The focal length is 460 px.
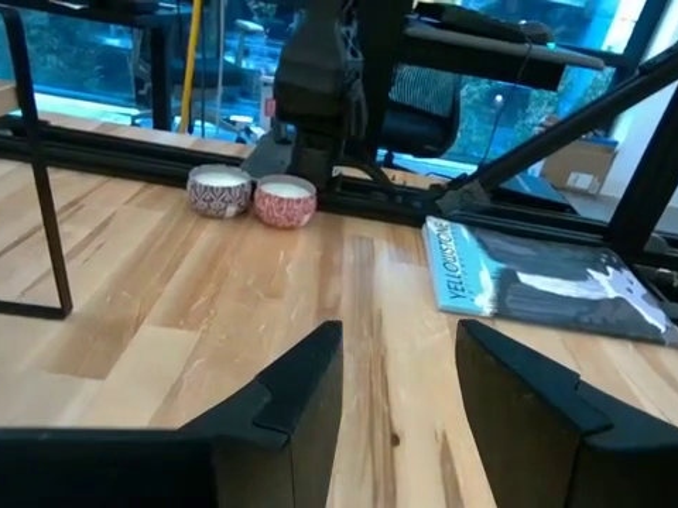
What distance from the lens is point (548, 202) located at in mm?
589

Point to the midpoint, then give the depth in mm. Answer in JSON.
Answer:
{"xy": [400, 395], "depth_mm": 290}

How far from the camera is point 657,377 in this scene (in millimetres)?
351

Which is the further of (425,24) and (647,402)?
(425,24)

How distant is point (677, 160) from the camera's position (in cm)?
46.2

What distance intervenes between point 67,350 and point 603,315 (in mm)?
426

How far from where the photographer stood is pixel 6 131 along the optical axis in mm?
519

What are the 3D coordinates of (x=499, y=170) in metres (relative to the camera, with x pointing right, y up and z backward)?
(0.177, 0.093, -0.500)

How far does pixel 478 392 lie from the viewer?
3.35 inches

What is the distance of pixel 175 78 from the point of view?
226.1 centimetres

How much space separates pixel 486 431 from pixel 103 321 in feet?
0.957

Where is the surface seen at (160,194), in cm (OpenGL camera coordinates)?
(-19.1, 6.4, -49.0)

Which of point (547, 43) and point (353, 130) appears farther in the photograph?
point (547, 43)

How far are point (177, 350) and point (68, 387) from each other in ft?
0.205

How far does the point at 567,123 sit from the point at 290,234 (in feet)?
1.007

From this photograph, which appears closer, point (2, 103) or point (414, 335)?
point (2, 103)

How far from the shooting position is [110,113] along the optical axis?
290.9cm

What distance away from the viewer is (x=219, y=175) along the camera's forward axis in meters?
0.467
